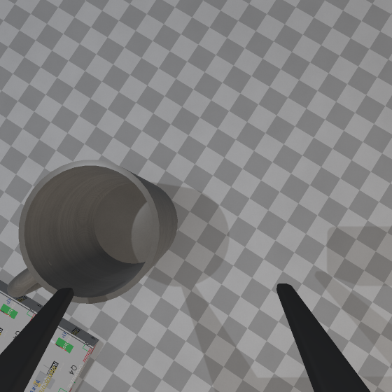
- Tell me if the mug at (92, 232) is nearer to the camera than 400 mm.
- yes
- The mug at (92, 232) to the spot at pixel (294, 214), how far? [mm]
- 166 mm
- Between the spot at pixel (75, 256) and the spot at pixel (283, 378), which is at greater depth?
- the spot at pixel (283, 378)
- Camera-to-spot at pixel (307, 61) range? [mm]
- 214 mm
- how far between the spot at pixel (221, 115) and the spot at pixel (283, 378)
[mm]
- 219 mm
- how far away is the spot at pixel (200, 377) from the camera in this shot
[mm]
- 201 mm
